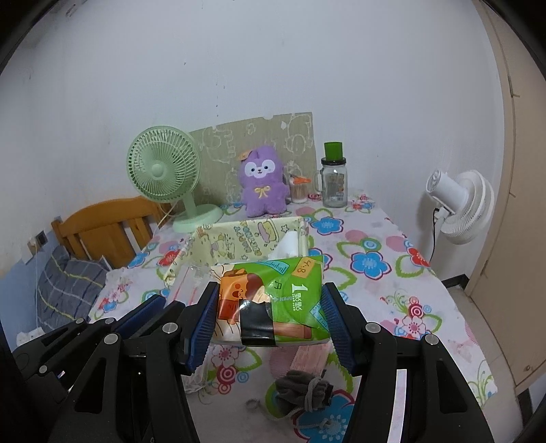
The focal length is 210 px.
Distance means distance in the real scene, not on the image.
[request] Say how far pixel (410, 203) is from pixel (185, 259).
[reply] 83.2 centimetres.
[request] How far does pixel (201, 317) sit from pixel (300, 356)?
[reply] 19.7 centimetres.
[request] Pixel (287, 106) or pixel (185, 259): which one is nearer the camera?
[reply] Pixel (185, 259).
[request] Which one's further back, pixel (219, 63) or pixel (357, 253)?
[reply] Pixel (219, 63).
